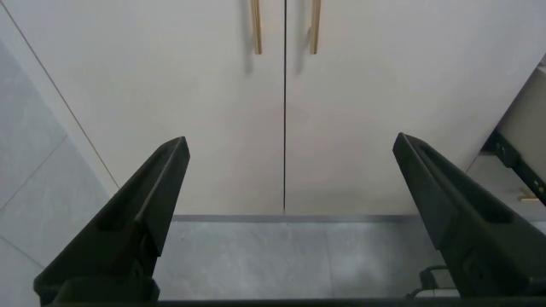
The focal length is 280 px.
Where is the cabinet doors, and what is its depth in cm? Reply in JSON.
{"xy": [358, 119], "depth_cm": 48.1}
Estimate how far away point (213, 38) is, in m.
0.381
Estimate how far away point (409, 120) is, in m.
0.485
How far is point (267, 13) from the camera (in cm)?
35.8
